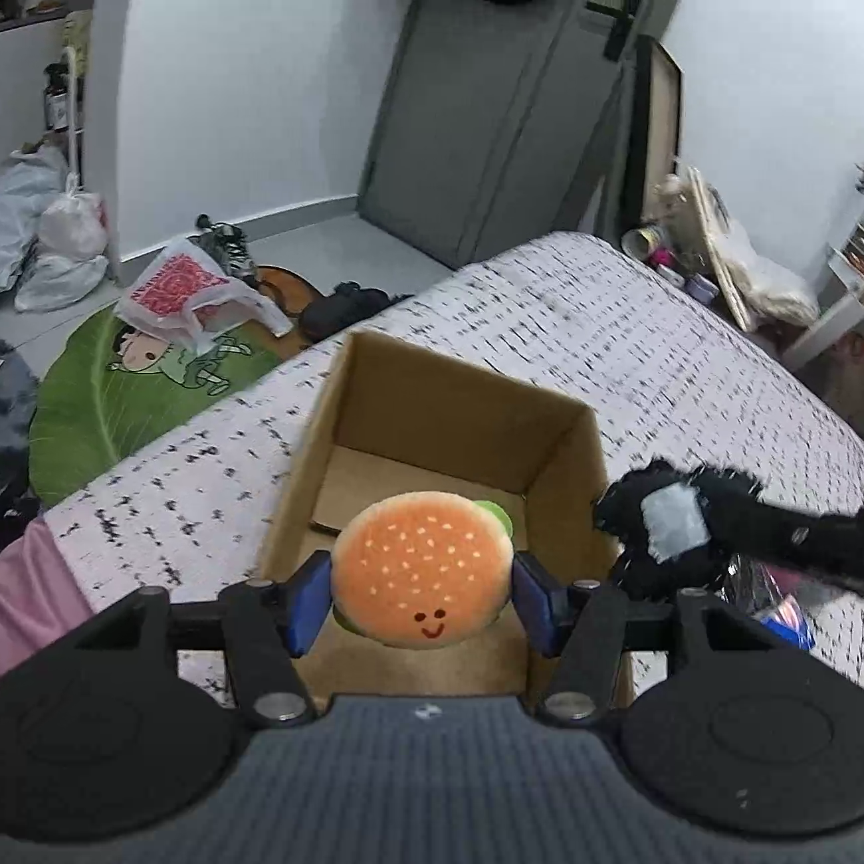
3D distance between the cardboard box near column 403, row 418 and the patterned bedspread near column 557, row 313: 309 millimeters
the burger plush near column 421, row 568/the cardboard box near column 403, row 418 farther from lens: The cardboard box
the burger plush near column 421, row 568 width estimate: 49 millimeters
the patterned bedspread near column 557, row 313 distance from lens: 534 millimeters
